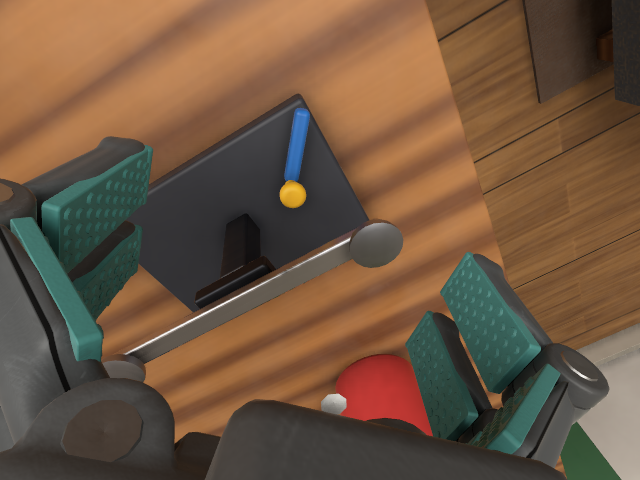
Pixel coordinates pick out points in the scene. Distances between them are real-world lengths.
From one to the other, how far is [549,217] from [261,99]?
4.596 ft

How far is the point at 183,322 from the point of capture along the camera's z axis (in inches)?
7.65

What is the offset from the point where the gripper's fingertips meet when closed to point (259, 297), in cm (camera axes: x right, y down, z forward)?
(-2.4, 2.2, 5.4)

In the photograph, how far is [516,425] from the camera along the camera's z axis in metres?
0.069

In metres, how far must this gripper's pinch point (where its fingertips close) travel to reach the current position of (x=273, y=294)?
0.060

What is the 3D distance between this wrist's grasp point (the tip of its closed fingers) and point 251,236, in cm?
10.6

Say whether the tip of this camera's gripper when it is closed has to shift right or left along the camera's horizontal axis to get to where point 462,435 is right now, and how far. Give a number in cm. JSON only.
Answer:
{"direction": "right", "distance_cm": 5.3}

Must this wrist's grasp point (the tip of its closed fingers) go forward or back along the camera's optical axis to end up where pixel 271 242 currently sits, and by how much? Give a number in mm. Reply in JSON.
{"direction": "forward", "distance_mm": 132}

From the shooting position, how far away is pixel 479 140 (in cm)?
111.6

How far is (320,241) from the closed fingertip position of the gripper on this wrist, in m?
0.139

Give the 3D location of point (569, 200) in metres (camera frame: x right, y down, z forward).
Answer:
(0.888, -0.141, 1.297)

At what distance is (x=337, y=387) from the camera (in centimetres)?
39.0

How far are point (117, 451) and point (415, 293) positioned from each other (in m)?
0.325

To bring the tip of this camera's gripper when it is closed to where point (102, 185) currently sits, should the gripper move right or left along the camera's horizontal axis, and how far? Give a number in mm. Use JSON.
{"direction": "left", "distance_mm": 46}

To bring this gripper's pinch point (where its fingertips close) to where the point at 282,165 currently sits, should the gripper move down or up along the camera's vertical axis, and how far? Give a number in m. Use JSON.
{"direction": "up", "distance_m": 0.056}

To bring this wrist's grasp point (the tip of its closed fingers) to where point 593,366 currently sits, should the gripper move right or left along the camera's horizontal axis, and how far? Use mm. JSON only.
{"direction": "right", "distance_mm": 79}

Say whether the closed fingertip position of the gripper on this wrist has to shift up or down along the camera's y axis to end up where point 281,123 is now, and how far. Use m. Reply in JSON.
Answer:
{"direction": "up", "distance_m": 0.079}

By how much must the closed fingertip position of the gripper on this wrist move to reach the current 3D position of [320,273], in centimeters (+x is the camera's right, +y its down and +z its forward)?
(0.8, 0.9, 5.0)

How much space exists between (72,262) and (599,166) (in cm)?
154.9

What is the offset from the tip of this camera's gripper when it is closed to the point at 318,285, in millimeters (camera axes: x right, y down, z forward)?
(6, 32, 186)
